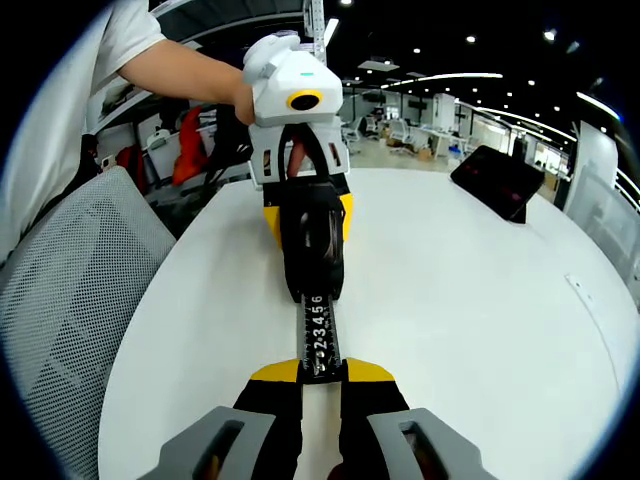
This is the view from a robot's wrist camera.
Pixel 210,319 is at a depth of 159mm.
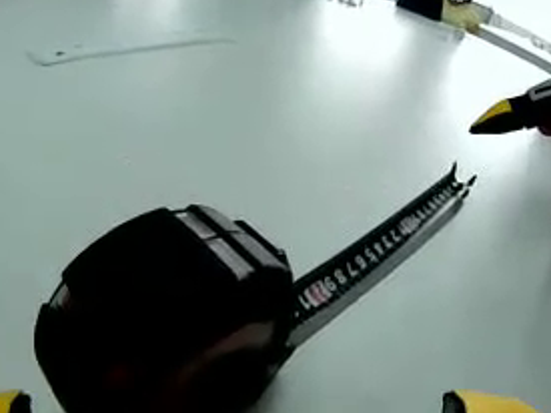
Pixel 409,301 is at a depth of 233mm.
